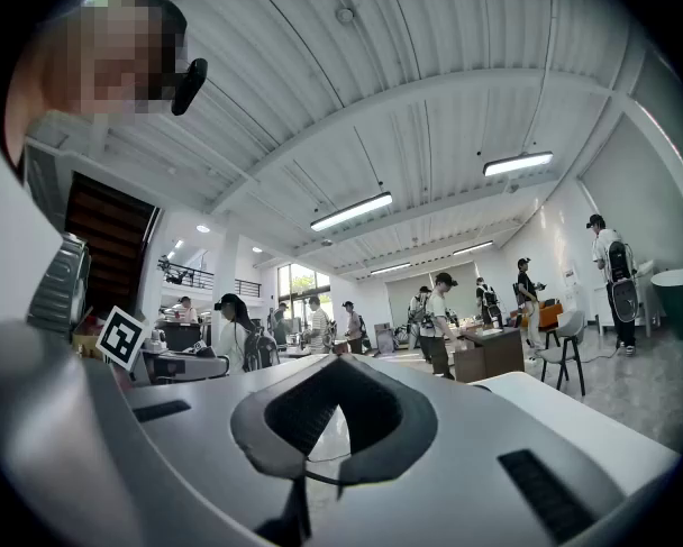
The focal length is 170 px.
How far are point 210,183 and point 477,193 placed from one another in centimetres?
396.9

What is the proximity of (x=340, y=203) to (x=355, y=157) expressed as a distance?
0.83m

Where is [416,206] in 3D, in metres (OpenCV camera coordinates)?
(1.294, -1.165, 2.698)

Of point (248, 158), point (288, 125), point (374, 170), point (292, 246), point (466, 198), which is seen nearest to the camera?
point (288, 125)

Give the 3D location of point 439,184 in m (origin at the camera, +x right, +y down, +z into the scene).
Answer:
(1.500, -1.349, 2.215)

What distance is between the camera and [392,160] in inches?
70.42

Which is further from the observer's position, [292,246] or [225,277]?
[292,246]

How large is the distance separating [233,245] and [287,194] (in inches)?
43.45

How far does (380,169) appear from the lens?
1916 millimetres

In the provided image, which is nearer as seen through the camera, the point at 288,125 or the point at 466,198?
the point at 288,125

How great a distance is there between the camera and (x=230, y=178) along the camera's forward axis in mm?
1684

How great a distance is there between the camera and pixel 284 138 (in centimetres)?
138.7

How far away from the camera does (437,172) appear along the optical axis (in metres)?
1.98

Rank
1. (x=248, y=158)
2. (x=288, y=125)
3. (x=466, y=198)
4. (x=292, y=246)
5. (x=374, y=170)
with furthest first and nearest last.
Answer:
(x=292, y=246), (x=466, y=198), (x=374, y=170), (x=248, y=158), (x=288, y=125)

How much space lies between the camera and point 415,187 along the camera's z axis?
2259mm

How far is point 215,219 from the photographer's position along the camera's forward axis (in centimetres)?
202.2

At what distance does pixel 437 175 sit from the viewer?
6.679ft

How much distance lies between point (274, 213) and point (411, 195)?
2.19 m

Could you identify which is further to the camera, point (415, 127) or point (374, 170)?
point (374, 170)

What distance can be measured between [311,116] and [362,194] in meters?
1.31

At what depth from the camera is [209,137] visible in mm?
1135

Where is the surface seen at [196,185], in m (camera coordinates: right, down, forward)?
(-1.860, -1.126, 1.628)

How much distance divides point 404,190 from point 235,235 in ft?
8.75
